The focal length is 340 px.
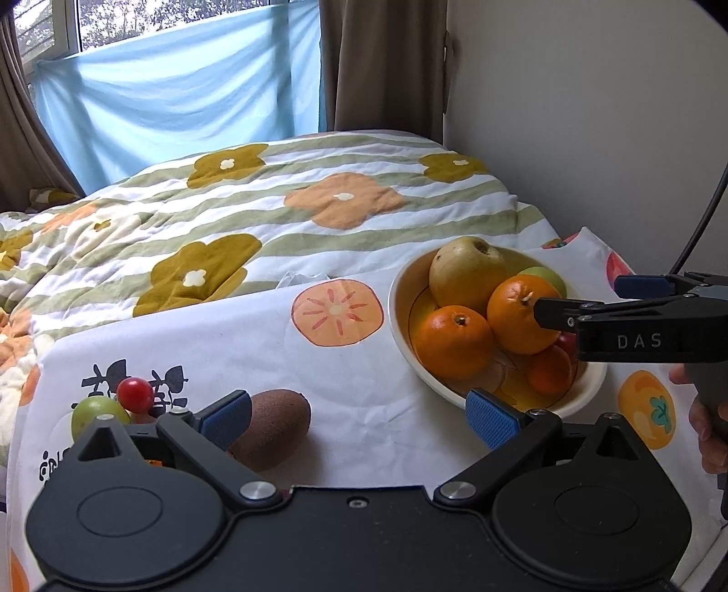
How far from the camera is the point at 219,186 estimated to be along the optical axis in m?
0.890

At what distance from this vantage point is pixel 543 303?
0.189 meters

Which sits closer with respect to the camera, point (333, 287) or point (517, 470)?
point (517, 470)

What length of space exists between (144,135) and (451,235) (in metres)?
1.346

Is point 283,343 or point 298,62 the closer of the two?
point 283,343

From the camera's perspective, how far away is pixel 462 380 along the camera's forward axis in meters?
0.237

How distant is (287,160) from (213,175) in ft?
0.798

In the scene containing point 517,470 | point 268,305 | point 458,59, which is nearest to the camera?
point 517,470

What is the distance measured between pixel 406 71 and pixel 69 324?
1465mm

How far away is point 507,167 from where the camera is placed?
1038 millimetres

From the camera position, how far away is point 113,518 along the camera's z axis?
43 millimetres

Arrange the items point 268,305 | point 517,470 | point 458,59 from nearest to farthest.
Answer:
point 517,470, point 268,305, point 458,59

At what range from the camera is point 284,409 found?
20.8 cm

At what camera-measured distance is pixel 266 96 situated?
47.70 inches

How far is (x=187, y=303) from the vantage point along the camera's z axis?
0.583 meters

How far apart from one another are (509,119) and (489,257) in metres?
0.998

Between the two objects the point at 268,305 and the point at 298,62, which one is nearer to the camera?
the point at 268,305

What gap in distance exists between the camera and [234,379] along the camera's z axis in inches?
10.18

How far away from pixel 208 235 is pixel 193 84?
91.9 centimetres

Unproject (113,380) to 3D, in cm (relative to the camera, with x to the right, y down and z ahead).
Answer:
(-22.5, 5.9, 24.9)

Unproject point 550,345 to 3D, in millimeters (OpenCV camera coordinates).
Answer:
(147, 22, 230)

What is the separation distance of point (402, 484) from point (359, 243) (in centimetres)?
55.1

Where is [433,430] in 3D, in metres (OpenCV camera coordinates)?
(0.054, 0.082, 0.231)
